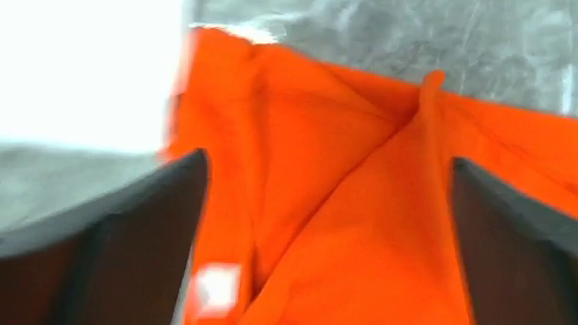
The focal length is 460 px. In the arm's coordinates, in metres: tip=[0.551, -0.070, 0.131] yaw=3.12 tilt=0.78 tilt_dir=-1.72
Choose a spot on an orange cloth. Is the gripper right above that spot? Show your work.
Orange cloth: pixel (330, 156)
Spot straight below the gripper: (312, 123)
Error right in the image ≈ 0.011 m
Error up in the image ≈ -0.020 m
Image right, in the arm's axes = (cos(yaw), sin(yaw)) = (cos(3.12), sin(3.12)) = (-1.000, 0.022)
Image up, in the arm's axes = (-sin(yaw), cos(yaw)) = (-0.022, -1.000)
Move = error right × image right + error up × image up = 0.011 × (-1.000, 0.022) + (-0.020) × (-0.022, -1.000) = (-0.011, 0.020) m
Target = tip + move = (0.551, -0.070) + (-0.011, 0.020) = (0.540, -0.050) m
Distance to move = √((-0.011)² + 0.020²) = 0.023 m
Lined up (within 0.02 m)? 0.023 ≥ 0.02, so no
